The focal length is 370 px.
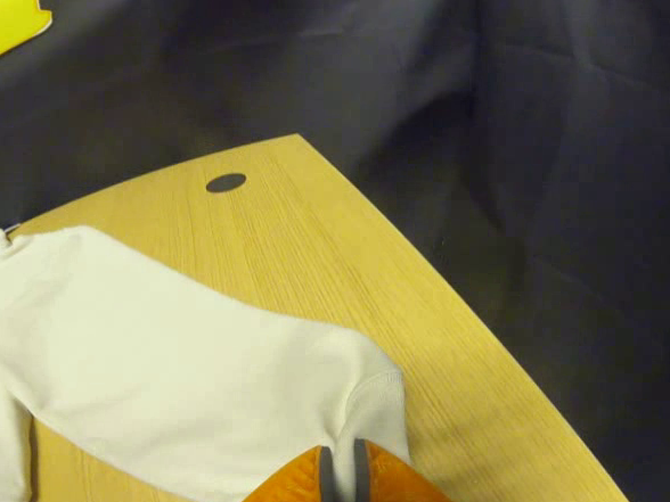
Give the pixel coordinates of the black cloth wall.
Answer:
(524,157)

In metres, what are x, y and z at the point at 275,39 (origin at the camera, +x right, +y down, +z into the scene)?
(-0.100, -0.405, 0.508)

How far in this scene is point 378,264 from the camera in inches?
12.14

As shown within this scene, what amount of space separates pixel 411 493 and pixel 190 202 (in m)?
0.439

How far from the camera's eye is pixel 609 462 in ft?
1.407

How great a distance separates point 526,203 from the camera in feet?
1.824

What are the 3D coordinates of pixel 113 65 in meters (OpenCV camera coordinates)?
(-0.349, -0.349, 0.430)

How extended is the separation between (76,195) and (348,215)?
0.509 meters

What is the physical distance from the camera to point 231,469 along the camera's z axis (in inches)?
6.45

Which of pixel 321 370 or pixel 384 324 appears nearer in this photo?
pixel 321 370

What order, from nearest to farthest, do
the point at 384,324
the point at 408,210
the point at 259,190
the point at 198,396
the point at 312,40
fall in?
the point at 198,396 → the point at 384,324 → the point at 259,190 → the point at 312,40 → the point at 408,210

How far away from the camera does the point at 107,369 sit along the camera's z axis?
23.0cm

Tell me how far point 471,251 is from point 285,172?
439 millimetres

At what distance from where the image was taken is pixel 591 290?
0.468 m

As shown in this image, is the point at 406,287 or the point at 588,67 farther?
the point at 588,67

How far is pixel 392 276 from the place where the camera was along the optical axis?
29.5 cm

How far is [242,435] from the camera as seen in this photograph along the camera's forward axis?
18.3 centimetres

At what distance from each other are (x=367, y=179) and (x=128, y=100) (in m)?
0.477
